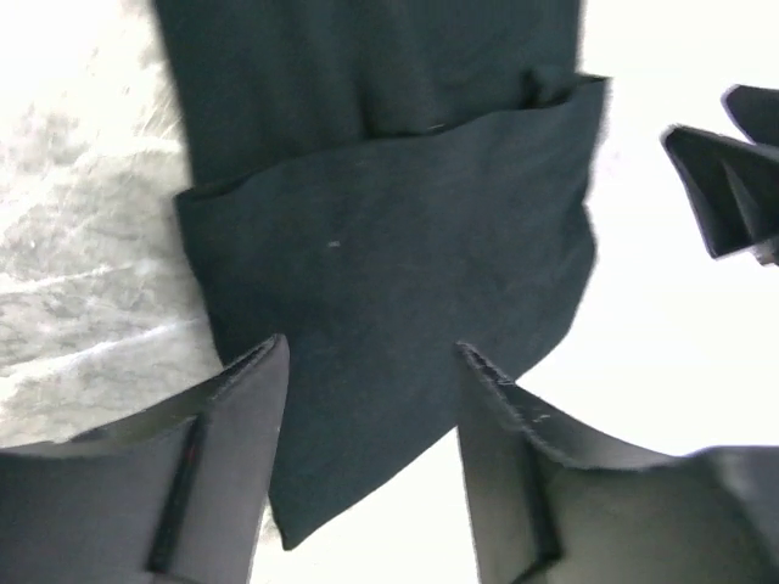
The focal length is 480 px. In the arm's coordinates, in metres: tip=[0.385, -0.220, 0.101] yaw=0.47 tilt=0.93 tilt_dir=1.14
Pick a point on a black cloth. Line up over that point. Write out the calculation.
Black cloth: at (382, 209)
Going straight down, the gripper lands at: (236, 289)
Gap right in the picture ≈ 0.079 m
Gap up in the picture ≈ 0.025 m
Picture right, in the arm's axes = (cos(yaw), sin(yaw)) = (cos(0.47), sin(0.47)) = (0.892, 0.453)
Picture up, in the arm's axes = (-sin(yaw), cos(yaw)) = (-0.453, 0.892)
Move = gap right × picture right + gap up × picture up = 0.079 × (0.892, 0.453) + 0.025 × (-0.453, 0.892) = (0.059, 0.058) m
Target = tip + move = (0.385, -0.220) + (0.059, 0.058) = (0.444, -0.162) m
Distance to move = √(0.059² + 0.058²) = 0.083 m
Lined up to begin with (within 0.02 m)? 0.083 ≥ 0.02, so no
